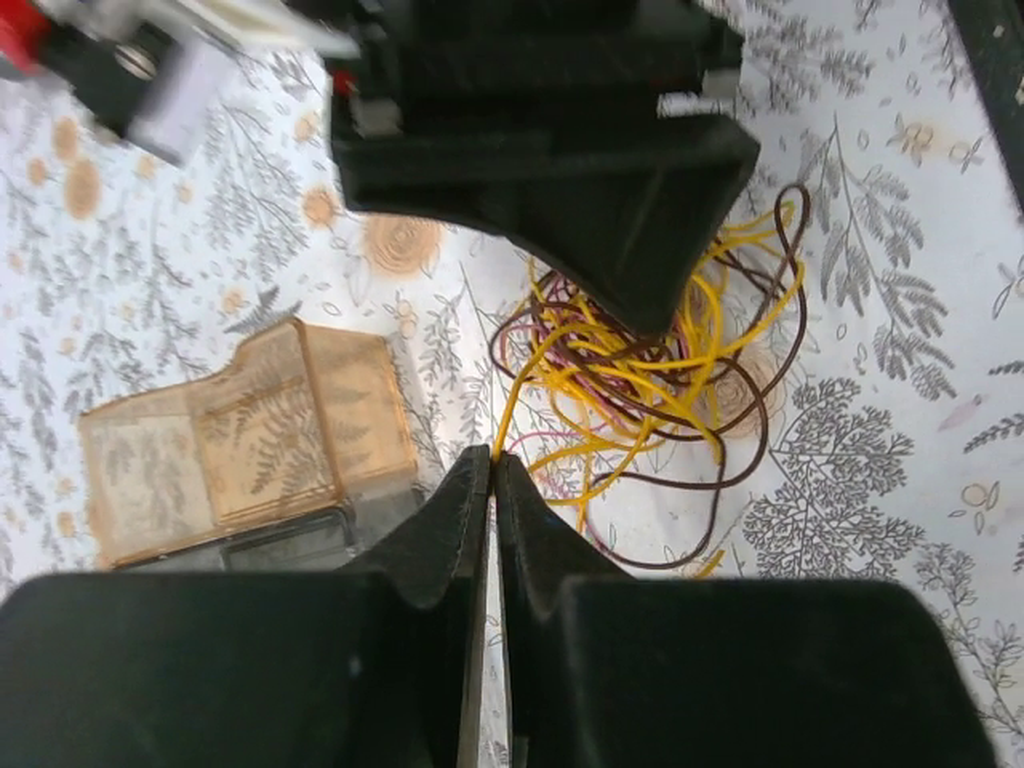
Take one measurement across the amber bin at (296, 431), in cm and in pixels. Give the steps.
Physical span ≈ 16.7 cm
Opposite edges: (88, 475), (398, 389)
Span in the image = √((398 - 88)² + (475 - 389)²) = 322 px
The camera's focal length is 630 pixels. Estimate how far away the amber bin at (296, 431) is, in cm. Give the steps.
Depth = focal length × physical span / span in the image = 630 × 16.7 / 322 = 32.7 cm
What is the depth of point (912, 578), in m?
0.226
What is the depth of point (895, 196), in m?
0.225
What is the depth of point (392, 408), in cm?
30.7
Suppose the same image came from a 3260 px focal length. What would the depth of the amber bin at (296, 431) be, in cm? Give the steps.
Depth = focal length × physical span / span in the image = 3260 × 16.7 / 322 = 169.1 cm
